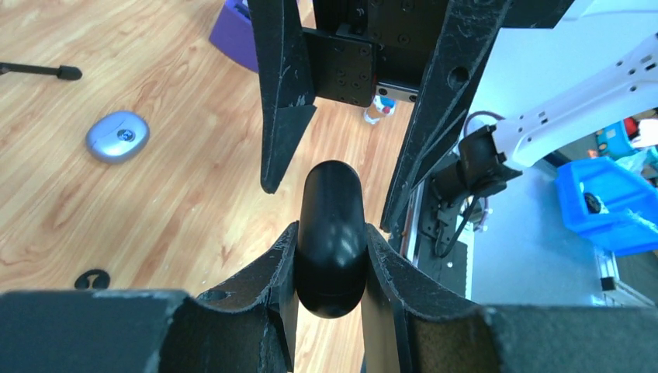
point <540, 86> depth (from camera) (centimetres)	71.6
point <80, 109> z-depth (centimetres)	36.5
point <246, 256> depth value (centimetres)	38.9
point <109, 52> depth (centimetres)	40.6
measured depth of point <113, 284> (centimetres)	31.8
point <109, 52> / point <113, 284> distance (centimetres)	28.1
